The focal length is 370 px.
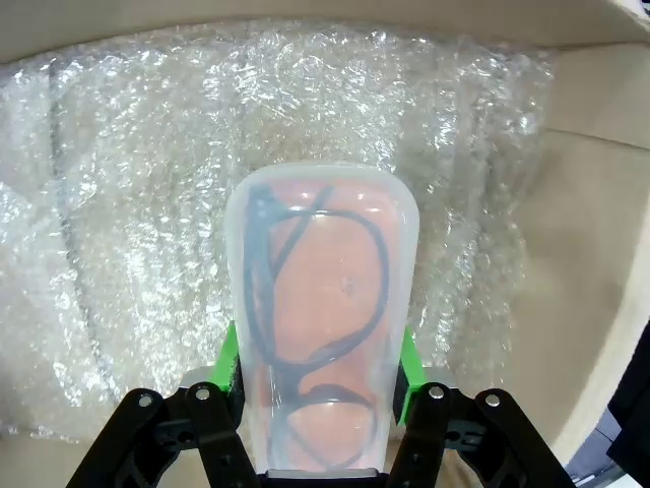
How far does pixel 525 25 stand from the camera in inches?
4.30

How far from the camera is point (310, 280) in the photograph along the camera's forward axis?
107mm

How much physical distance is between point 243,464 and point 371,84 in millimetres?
147

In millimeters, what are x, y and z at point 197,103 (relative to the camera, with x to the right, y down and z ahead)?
(-55, -62, 141)

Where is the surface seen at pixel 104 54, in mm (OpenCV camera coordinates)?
(-96, -85, 122)

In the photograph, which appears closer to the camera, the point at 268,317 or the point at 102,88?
the point at 268,317

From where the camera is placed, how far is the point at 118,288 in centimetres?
16.5

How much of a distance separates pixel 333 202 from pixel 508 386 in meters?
0.136

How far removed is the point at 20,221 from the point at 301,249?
0.157m

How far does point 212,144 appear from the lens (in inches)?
5.88

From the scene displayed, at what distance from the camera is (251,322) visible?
110 millimetres

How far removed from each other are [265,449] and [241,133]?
0.129 meters

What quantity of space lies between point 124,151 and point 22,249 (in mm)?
84

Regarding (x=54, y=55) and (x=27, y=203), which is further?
(x=27, y=203)

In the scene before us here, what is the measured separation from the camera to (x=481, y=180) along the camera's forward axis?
16.5 centimetres

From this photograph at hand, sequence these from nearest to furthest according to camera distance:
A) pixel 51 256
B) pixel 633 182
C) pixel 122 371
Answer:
pixel 633 182 → pixel 51 256 → pixel 122 371

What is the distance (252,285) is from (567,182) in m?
0.129

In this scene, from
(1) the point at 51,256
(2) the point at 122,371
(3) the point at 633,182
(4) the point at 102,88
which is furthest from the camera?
(2) the point at 122,371

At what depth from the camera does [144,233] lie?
0.519ft

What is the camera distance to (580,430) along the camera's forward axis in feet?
0.423

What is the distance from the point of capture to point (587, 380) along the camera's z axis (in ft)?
0.382

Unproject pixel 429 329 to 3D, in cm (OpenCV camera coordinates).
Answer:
(5.7, 4.4, 19.3)

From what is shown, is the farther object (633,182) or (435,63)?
(435,63)
